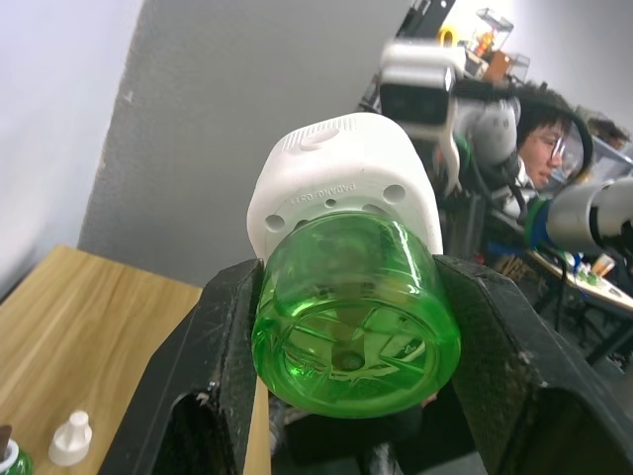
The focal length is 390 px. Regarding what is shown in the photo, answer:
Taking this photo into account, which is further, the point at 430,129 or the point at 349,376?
the point at 430,129

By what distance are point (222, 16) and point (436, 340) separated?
61.4cm

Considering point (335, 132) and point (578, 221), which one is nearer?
point (335, 132)

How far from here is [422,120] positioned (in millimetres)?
223

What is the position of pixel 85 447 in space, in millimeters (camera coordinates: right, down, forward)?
(-162, 150, 278)

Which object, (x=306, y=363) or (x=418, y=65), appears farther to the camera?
(x=418, y=65)

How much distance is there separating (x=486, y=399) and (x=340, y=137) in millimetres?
74

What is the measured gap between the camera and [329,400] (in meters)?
0.089

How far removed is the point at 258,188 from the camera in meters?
0.112

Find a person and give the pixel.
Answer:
[543,148]

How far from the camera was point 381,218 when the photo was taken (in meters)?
0.098

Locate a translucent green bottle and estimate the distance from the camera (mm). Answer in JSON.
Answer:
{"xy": [357, 316], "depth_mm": 77}

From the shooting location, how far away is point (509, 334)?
6.4 centimetres

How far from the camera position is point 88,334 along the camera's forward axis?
1.231 ft

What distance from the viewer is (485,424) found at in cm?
7.0

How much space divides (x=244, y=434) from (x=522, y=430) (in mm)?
47

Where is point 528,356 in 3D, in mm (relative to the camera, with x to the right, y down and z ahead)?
(33, 18, 60)

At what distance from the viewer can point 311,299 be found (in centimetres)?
7.6

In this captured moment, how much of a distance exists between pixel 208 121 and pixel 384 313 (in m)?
0.621
